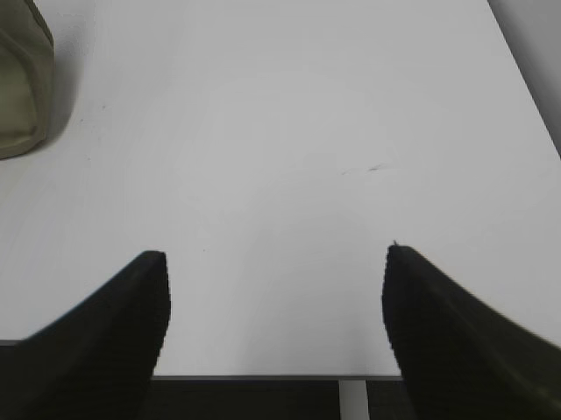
**The bag at pixel (26, 37): still ahead of the fingertips after they advance 300 millimeters in the direction they face? Yes or no?**
No.

**Point the gripper at the bag at pixel (26, 37): going by the camera picture, up or down?**
Up.

**gripper to the bag at pixel (26, 37): go left or go right?**
Left.

